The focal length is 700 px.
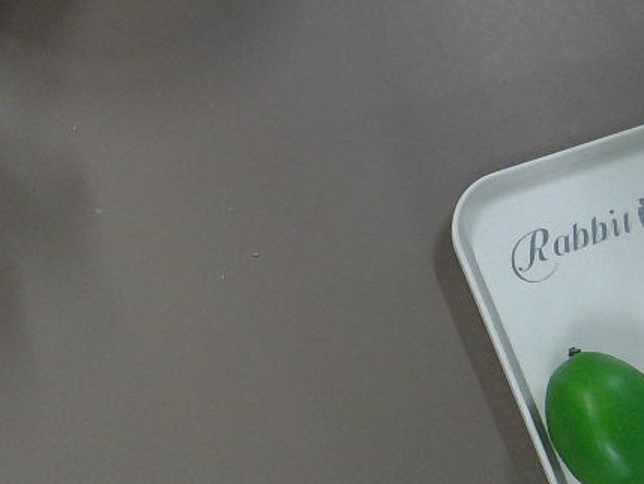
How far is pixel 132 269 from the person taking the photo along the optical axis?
37.3 centimetres

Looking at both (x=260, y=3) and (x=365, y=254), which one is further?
(x=260, y=3)

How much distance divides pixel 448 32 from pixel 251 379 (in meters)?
0.23

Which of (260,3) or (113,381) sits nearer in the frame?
(113,381)

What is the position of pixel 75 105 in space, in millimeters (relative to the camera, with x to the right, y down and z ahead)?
(-141, -78, 398)

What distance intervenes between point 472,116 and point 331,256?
4.63 inches

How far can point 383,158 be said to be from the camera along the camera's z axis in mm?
401

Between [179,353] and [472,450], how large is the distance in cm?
15.9

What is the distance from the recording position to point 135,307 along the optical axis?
367 mm

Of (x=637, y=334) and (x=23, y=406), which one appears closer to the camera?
(x=23, y=406)

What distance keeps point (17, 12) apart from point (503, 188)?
0.30m

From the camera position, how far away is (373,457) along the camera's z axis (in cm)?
35.3

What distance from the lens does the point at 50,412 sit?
348 mm

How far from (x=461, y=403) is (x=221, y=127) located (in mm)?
201

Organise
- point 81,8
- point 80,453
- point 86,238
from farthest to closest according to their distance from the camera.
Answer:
point 81,8, point 86,238, point 80,453

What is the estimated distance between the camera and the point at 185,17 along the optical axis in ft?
1.37

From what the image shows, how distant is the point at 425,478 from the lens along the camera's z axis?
352mm

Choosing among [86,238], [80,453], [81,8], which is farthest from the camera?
[81,8]

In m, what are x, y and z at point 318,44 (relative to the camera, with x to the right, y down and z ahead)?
(-0.002, -0.116, 0.419)

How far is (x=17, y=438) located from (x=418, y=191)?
0.822 ft

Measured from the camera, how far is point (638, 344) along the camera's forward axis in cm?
37.9

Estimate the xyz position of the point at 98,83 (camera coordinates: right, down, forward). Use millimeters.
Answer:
(-129, -91, 403)

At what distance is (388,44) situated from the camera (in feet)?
1.39
